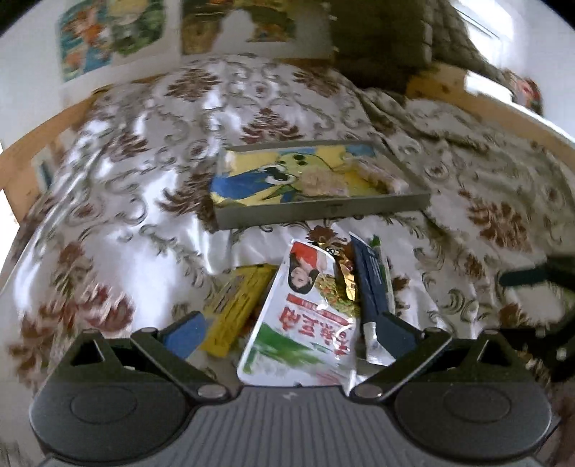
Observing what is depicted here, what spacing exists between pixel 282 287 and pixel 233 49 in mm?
1170

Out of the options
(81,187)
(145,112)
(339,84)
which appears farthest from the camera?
(339,84)

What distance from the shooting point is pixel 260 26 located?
2.888 ft

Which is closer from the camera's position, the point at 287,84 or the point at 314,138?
the point at 314,138

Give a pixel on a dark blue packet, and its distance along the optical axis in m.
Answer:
(370, 284), 0.283 m

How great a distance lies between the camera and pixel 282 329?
8.27 inches

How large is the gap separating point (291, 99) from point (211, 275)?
61.6cm

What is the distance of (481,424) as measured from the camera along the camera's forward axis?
1.46 inches

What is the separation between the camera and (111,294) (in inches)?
8.56

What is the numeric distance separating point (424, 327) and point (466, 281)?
0.097 meters

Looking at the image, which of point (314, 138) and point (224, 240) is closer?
point (224, 240)

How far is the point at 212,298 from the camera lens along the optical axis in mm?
281

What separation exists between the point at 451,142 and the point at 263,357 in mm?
653

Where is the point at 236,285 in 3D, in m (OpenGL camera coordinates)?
(-0.056, -0.037, -0.267)

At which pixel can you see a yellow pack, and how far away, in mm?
(237, 305), 240 mm

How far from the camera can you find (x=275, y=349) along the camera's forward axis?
19.9 cm

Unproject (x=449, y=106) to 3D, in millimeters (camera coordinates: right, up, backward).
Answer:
(472, 424, -606)

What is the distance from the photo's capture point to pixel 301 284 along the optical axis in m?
0.244

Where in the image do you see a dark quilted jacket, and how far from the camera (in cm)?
[395,40], 63.8 cm

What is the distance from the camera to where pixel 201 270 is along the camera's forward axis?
295 mm

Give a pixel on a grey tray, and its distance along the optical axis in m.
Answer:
(323, 212), 0.387 m
